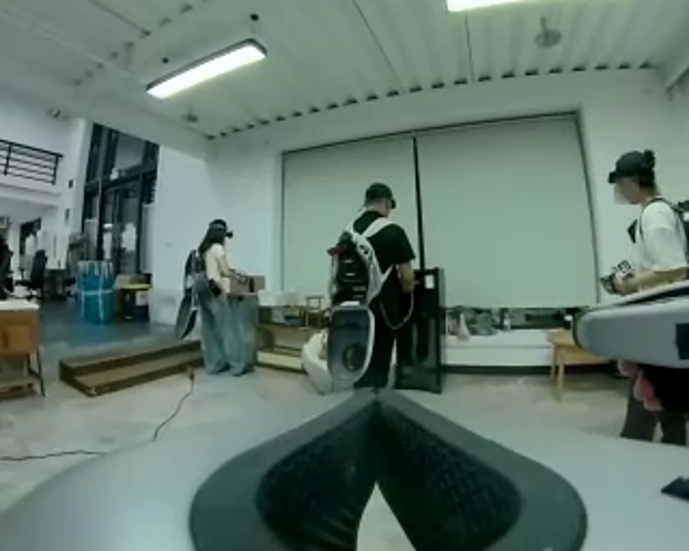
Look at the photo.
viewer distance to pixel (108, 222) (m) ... 5.21
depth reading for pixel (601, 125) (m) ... 2.45
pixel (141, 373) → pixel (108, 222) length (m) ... 3.71
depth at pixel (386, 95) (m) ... 3.26
